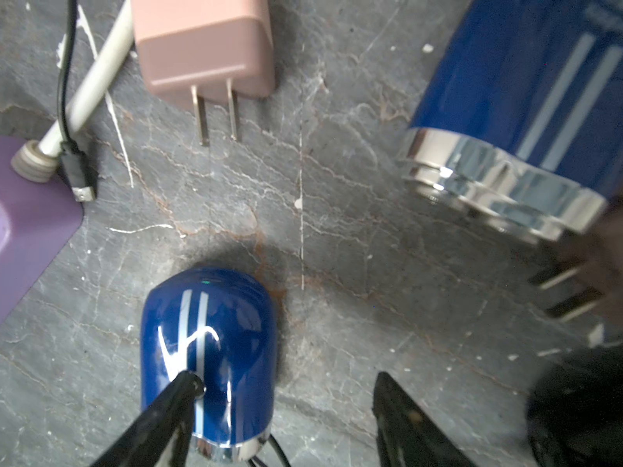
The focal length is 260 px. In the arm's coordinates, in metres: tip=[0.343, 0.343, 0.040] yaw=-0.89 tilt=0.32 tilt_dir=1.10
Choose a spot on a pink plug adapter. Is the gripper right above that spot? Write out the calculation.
Pink plug adapter: at (203, 43)
Spot straight below the gripper: (296, 340)
Error right in the picture ≈ -0.027 m
Error up in the picture ≈ 0.104 m
Picture right, in the arm's axes = (cos(yaw), sin(yaw)) = (cos(-0.89), sin(-0.89)) = (0.629, -0.777)
Picture up, in the arm's axes = (-sin(yaw), cos(yaw)) = (0.777, 0.629)
Move = error right × picture right + error up × picture up = -0.027 × (0.629, -0.777) + 0.104 × (0.777, 0.629) = (0.064, 0.086) m
Goal = tip + move = (0.343, 0.343) + (0.064, 0.086) = (0.407, 0.429) m
Distance to move = √(0.064² + 0.086²) = 0.107 m
Lined up (within 0.02 m)? 0.107 ≥ 0.02, so no
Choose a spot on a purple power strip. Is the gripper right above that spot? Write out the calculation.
Purple power strip: at (26, 216)
Spot straight below the gripper: (296, 340)
Error right in the picture ≈ -0.104 m
Error up in the picture ≈ 0.054 m
Picture right, in the arm's axes = (cos(yaw), sin(yaw)) = (cos(-0.89), sin(-0.89)) = (0.629, -0.777)
Picture up, in the arm's axes = (-sin(yaw), cos(yaw)) = (0.777, 0.629)
Move = error right × picture right + error up × picture up = -0.104 × (0.629, -0.777) + 0.054 × (0.777, 0.629) = (-0.023, 0.115) m
Goal = tip + move = (0.343, 0.343) + (-0.023, 0.115) = (0.320, 0.458) m
Distance to move = √((-0.023)² + 0.115²) = 0.117 m
Lined up (within 0.02 m)? 0.117 ≥ 0.02, so no
